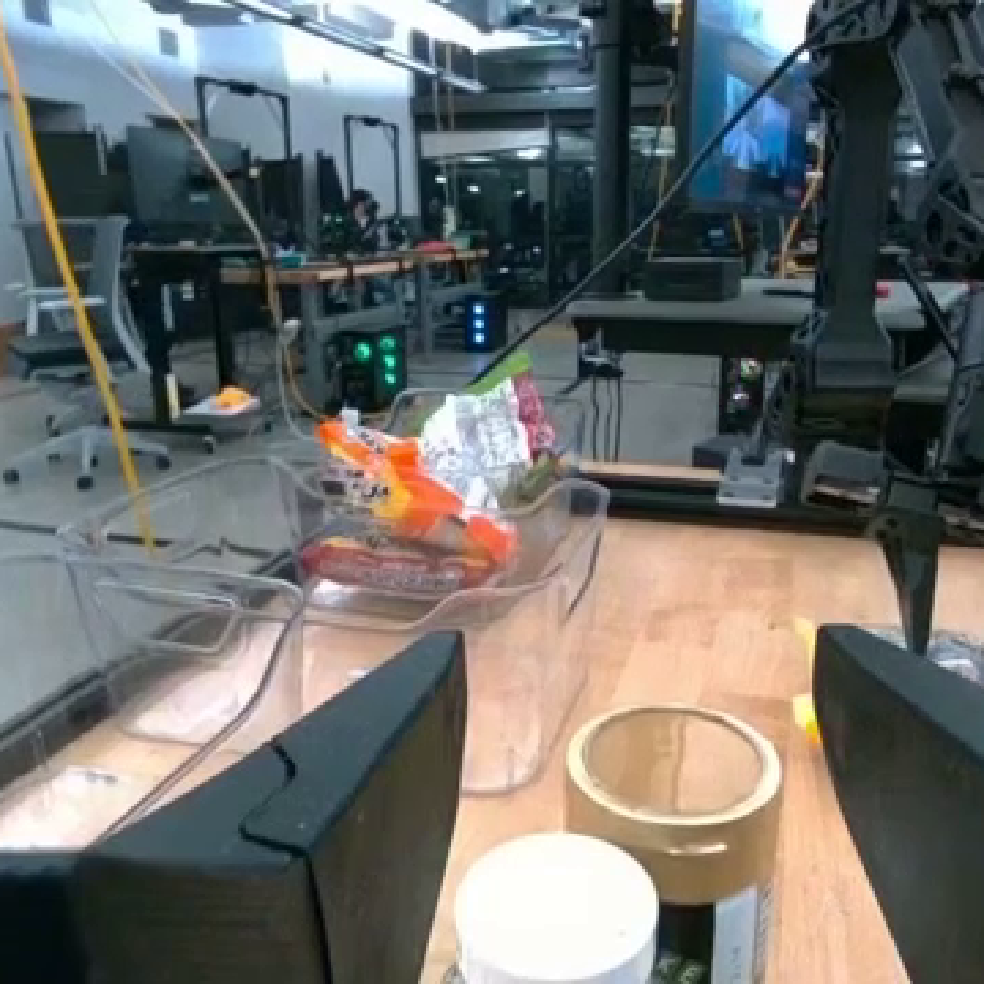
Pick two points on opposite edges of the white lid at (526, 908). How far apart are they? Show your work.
True span ≈ 4.3 cm
Endpoints: (455, 908), (657, 908)
Span in the image = 657 - 455 = 202 px
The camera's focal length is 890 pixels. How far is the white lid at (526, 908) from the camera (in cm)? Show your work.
Distance = focal length * true span / span in the image = 890 * 4.3 / 202 = 18.9 cm
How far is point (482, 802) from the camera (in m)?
0.40
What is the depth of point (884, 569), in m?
0.66
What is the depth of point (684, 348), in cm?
112.3
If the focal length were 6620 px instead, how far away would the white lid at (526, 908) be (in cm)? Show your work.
Distance = focal length * true span / span in the image = 6620 * 4.3 / 202 = 140.9 cm
